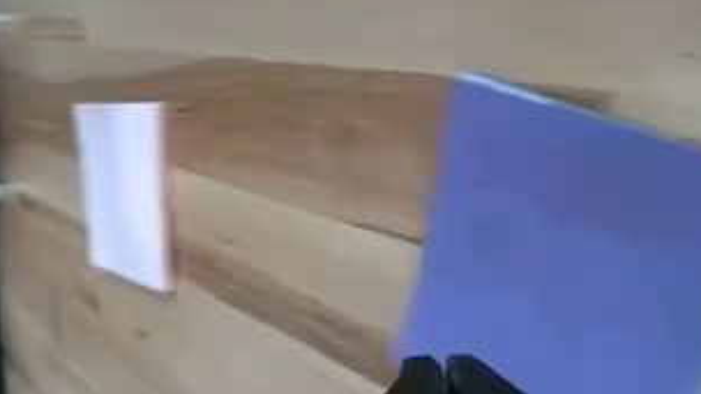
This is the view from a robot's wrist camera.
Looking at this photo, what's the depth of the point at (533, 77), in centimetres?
It's about 16.7 cm away.
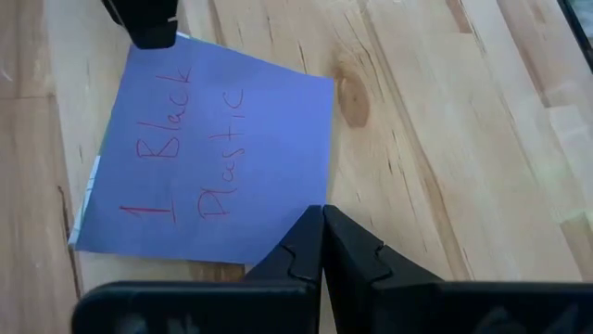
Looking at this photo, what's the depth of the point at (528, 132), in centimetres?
It's about 16.1 cm away.
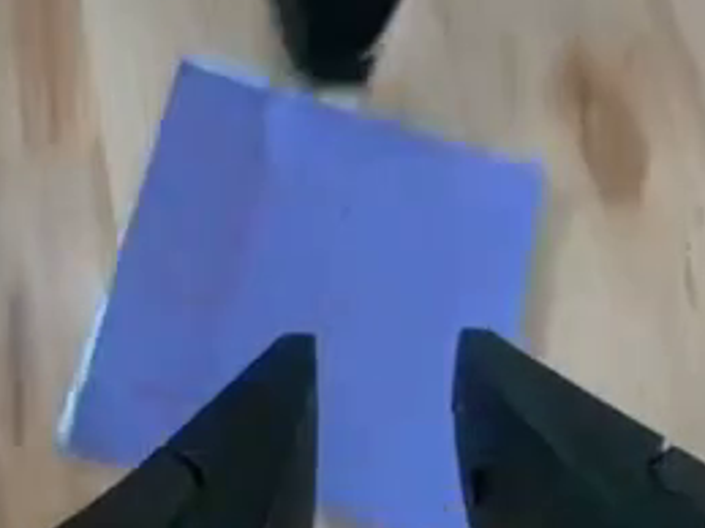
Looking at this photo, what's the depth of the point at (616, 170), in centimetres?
It's about 19.4 cm away.
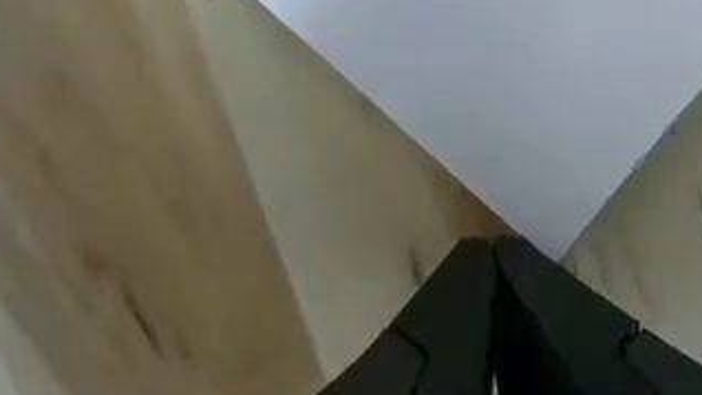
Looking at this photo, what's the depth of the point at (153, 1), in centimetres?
It's about 10.3 cm away.
